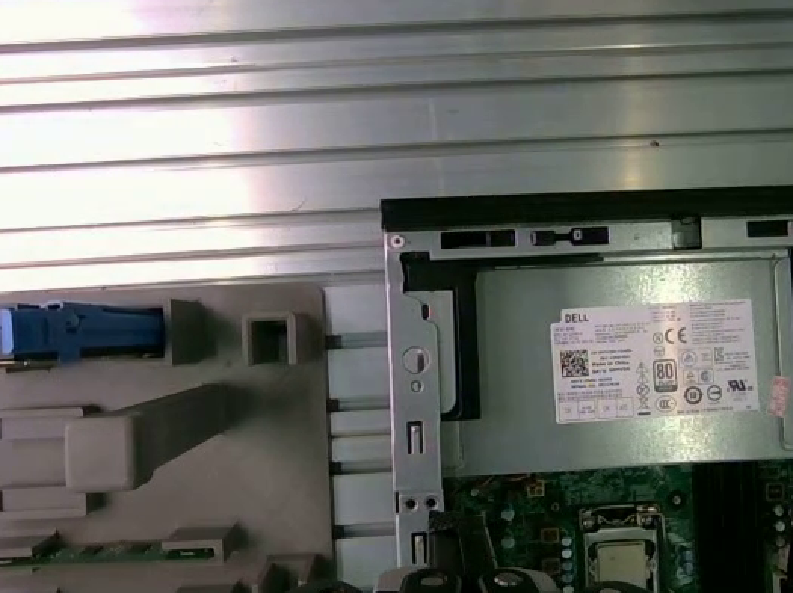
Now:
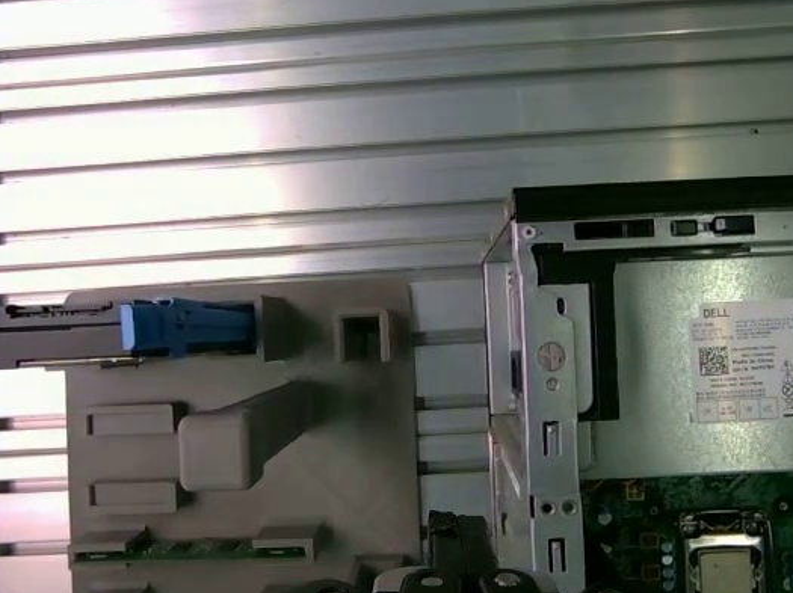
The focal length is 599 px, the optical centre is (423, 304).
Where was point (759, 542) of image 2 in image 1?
[652, 535]
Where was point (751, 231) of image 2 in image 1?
[605, 242]
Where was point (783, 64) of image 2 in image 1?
[680, 81]
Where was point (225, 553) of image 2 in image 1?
[135, 555]
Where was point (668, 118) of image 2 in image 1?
[572, 130]
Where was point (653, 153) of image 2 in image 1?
[557, 163]
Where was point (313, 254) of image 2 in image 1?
[232, 258]
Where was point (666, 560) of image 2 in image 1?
[566, 554]
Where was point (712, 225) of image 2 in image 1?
[569, 236]
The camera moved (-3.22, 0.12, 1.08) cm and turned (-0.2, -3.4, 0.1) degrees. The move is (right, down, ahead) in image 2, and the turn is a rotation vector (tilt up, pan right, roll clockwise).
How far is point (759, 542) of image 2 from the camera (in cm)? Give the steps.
Match in image 1: (652, 535)
Lens distortion: small
Without the rotation = (652, 535) rotated by (0.2, 3.4, -0.1) degrees = (694, 538)
Shift in x = 694 - 759 = -65 px
Pixels from centre = 694 - 423 = 271 px
Depth = (focal length * move right - pixels from centre * move ahead) / shift = (599 * (-3.22) - 271 * 1.08) / (-65) = (-1928.78 - 292.68) / (-65) = -2221.46 / (-65) = 34.2 cm
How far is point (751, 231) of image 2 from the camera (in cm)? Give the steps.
Match in image 1: (605, 242)
Lens distortion: small
Without the rotation = (605, 242) rotated by (0.2, 3.4, -0.1) degrees = (645, 238)
Shift in x = 645 - 751 = -106 px
Pixels from centre = 645 - 423 = 222 px
Depth = (focal length * move right - pixels from centre * move ahead) / shift = (599 * (-3.22) - 222 * 1.08) / (-106) = (-1928.78 - 239.76) / (-106) = -2168.54 / (-106) = 20.5 cm
